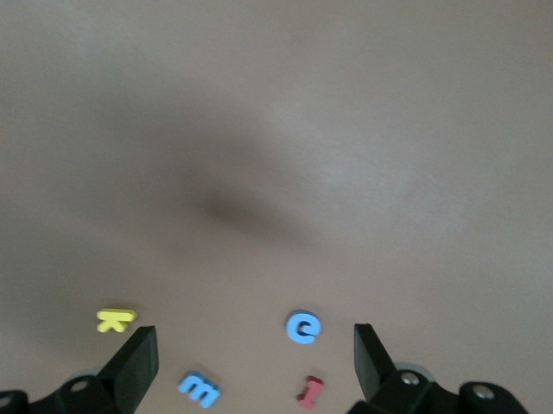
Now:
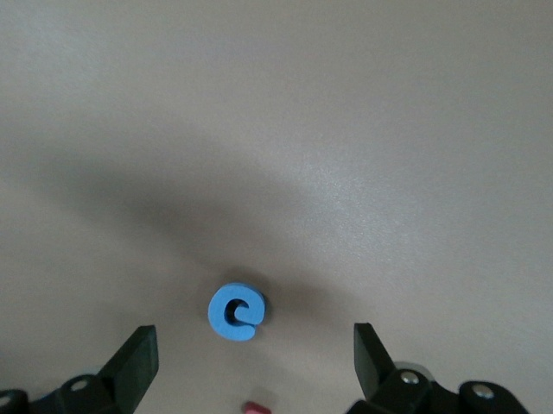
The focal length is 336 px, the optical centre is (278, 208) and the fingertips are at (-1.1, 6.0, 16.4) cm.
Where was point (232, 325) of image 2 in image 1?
[300, 335]
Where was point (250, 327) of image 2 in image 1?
[311, 336]
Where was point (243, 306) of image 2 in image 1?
[307, 324]
